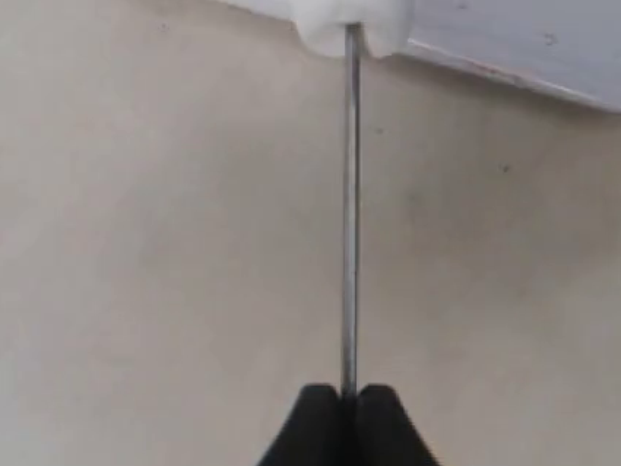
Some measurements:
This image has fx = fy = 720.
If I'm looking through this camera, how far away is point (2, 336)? 15.9 cm.
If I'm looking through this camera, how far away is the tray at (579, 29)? 19.9 cm.
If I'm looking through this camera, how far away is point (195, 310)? 16.9 cm.
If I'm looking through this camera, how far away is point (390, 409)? 10.4 cm.
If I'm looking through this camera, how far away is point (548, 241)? 19.7 cm.
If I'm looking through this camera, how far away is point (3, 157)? 16.2 cm.
